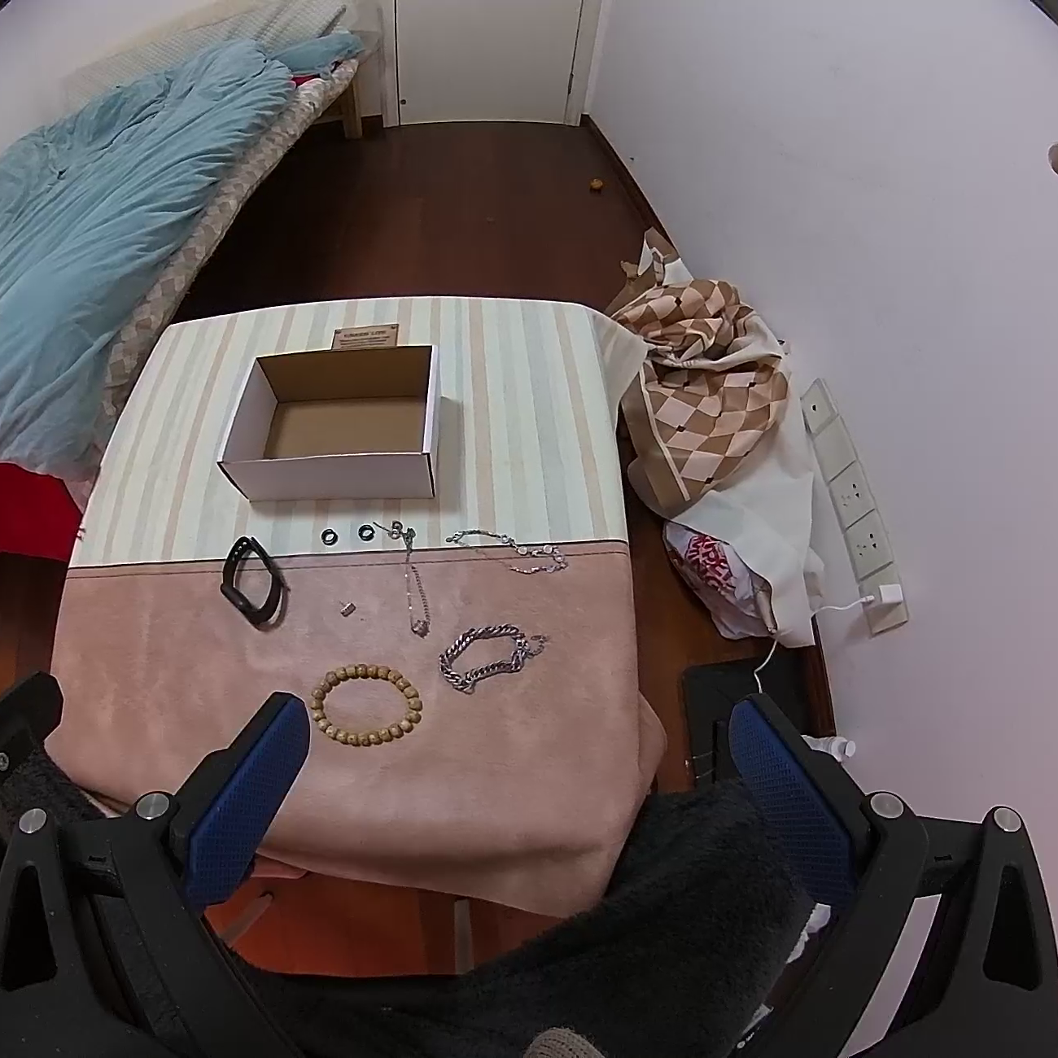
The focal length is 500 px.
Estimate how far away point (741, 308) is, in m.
0.885
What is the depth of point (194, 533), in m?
0.400
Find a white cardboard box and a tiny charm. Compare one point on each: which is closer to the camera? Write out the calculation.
White cardboard box: pixel (330, 424), depth ≈ 45.2 cm
Tiny charm: pixel (525, 644), depth ≈ 38.8 cm
Comparison: 38.8 < 45.2
Closer: tiny charm
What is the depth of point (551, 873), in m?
0.333
